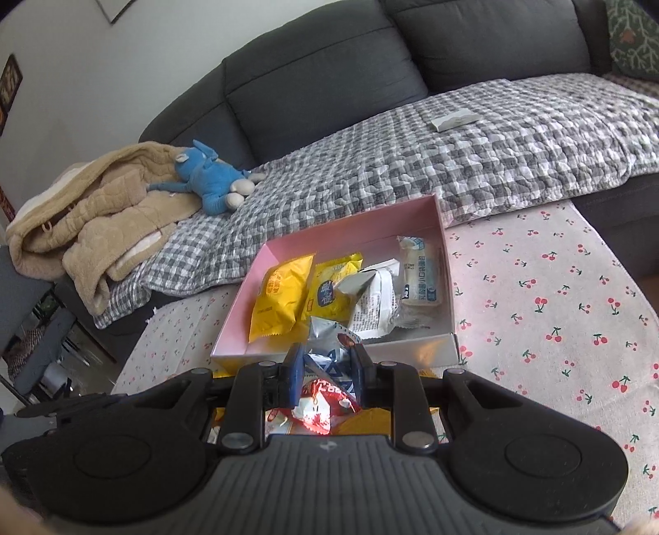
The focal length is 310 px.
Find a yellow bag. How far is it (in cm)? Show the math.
Position in the image: (280, 299)
Opposite edges: (259, 291), (301, 304)
Span in pixels = sqrt((301 - 259)^2 + (304 - 291)^2) = 44 px
Actual span: about 5.0 cm
Distance = focal length * actual span / span in pixels = 310 * 5.0 / 44 = 35.2 cm
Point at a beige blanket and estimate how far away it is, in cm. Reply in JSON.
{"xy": [97, 223], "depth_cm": 74.6}
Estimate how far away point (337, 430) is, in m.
0.225
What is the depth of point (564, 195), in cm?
28.3
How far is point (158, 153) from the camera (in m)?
0.905
